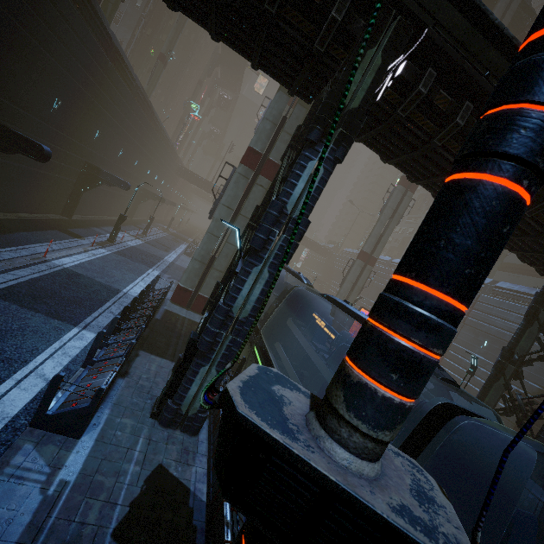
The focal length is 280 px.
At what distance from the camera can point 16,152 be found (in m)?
11.7

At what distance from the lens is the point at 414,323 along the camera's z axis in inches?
34.6

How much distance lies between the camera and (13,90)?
44.8 feet

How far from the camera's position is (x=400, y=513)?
2.67ft

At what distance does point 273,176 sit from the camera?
16285mm

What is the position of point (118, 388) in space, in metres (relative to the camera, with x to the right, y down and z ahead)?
(-4.40, 3.35, 7.98)

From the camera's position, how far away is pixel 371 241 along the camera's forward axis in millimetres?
29913

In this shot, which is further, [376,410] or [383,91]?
[383,91]

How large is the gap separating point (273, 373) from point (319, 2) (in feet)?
26.0

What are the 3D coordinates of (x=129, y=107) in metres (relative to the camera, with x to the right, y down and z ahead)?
(-13.13, -15.21, 25.68)

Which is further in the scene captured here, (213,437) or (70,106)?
(70,106)

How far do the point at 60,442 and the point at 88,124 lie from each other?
2308 cm

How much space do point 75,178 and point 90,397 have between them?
74.6 feet

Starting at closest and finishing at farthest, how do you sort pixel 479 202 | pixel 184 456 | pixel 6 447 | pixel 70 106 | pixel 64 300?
pixel 479 202
pixel 6 447
pixel 184 456
pixel 64 300
pixel 70 106

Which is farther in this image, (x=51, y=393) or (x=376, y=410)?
(x=51, y=393)

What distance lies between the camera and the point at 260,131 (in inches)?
620

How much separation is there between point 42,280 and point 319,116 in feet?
40.9

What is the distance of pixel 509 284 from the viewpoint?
28300 millimetres

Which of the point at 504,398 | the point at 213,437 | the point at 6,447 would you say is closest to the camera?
the point at 6,447

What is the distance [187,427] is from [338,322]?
83.0 feet

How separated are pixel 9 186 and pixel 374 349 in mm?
22809

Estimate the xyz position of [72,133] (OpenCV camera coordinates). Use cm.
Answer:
(-1407, -975, 1957)

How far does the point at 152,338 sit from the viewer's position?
11564 millimetres
